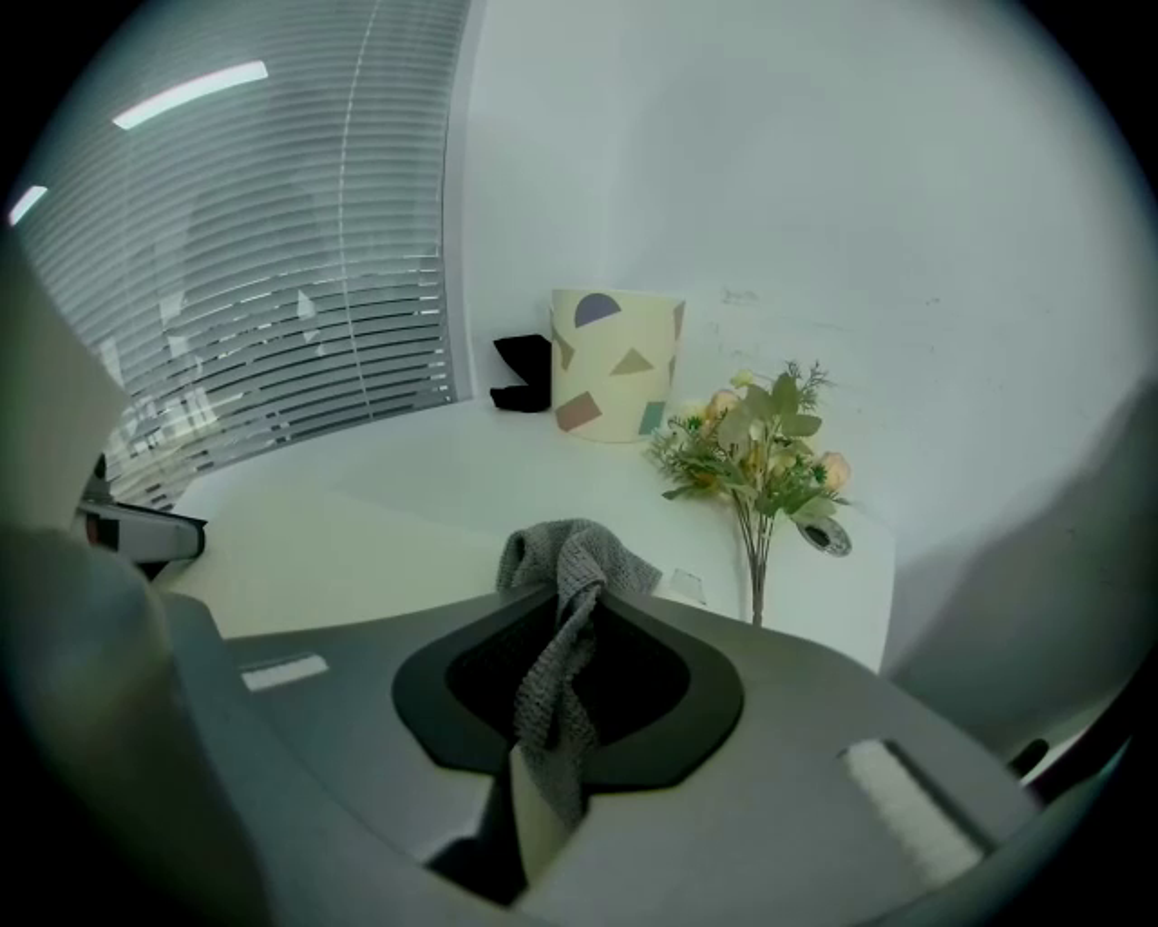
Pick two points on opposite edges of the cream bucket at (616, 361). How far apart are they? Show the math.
True span ≈ 17.8 cm
Edge pixels: (612, 442), (618, 292)
Apparent span = sqrt((618 - 612)^2 + (442 - 292)^2) = 150 px
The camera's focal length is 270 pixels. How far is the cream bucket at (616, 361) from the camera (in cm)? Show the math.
Depth = focal length * true span / apparent span = 270 * 17.8 / 150 = 32.0 cm
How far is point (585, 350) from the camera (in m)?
0.30
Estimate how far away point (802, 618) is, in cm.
15.0
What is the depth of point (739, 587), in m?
0.18
